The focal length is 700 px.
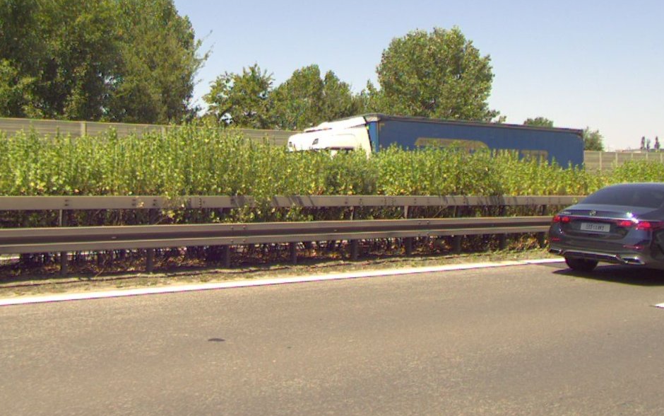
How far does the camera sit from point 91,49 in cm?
3411

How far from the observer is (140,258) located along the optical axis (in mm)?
10544

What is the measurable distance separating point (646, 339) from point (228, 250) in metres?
6.37

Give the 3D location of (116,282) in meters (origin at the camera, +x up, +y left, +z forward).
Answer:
(-0.93, 2.75, 8.64)

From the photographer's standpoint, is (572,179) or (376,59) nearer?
(572,179)

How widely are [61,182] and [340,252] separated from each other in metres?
5.14

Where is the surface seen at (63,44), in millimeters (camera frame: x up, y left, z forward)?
(7781, 13206, 32518)

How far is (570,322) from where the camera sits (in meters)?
7.71

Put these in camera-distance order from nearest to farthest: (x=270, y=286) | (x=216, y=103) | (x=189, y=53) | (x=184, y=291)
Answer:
(x=184, y=291), (x=270, y=286), (x=189, y=53), (x=216, y=103)

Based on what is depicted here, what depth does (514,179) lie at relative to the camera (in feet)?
51.5

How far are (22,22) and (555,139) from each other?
26.5 m

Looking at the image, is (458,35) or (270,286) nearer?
(270,286)

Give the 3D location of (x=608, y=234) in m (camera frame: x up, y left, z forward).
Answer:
(-0.32, -3.68, 10.30)

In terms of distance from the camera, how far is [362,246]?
13033mm

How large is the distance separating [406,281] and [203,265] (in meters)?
2.96

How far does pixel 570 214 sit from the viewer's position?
32.7ft

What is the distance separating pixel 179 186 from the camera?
10.6 m

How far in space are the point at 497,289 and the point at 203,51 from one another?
103 ft

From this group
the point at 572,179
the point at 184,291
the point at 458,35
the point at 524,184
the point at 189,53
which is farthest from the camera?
the point at 458,35

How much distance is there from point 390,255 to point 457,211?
7.81ft

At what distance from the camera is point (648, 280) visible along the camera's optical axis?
11.1m

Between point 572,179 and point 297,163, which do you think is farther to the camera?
point 572,179

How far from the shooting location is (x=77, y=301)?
752 centimetres
